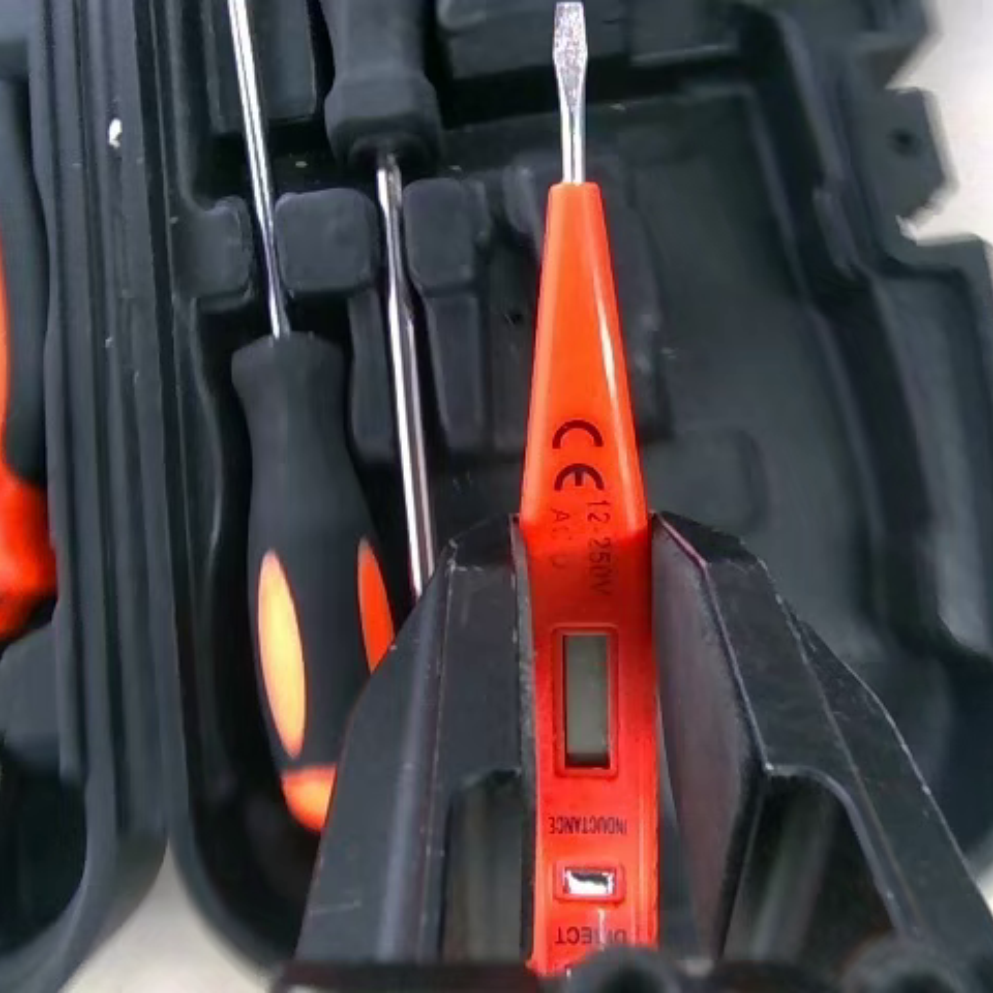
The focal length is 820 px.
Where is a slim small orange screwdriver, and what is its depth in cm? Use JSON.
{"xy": [582, 507], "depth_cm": 9.5}
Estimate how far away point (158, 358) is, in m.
0.134
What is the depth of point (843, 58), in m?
0.140
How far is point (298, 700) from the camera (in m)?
0.127
